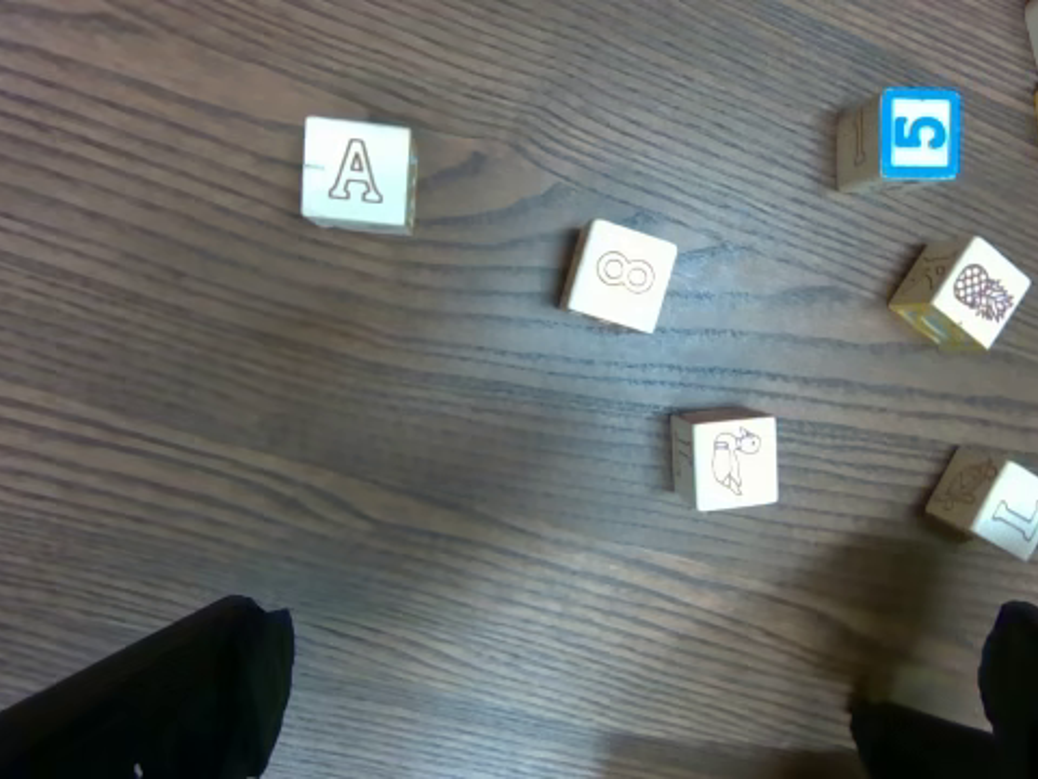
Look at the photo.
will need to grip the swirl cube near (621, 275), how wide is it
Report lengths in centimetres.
3.2 centimetres
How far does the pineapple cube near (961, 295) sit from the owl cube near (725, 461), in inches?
4.1 inches
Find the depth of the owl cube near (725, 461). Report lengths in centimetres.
23.9 centimetres
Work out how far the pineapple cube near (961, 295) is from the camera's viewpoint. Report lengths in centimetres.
25.0 centimetres
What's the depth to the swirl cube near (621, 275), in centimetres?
22.6 centimetres
